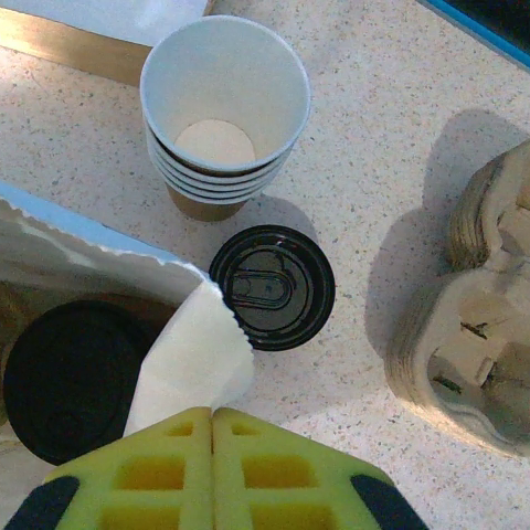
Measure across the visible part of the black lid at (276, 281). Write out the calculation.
Actual span ≈ 8.8 cm
Edge pixels: (245, 230), (311, 337)
Apparent span = sqrt((311 - 245)^2 + (337 - 230)^2) = 126 px
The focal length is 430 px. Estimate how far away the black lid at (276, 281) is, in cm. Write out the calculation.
Depth = focal length * actual span / apparent span = 430 * 8.8 / 126 = 30.0 cm
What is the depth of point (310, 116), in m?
0.380
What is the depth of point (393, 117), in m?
0.385
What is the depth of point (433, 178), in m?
0.376
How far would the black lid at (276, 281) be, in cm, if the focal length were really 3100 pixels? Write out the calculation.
Depth = focal length * actual span / apparent span = 3100 * 8.8 / 126 = 216.5 cm
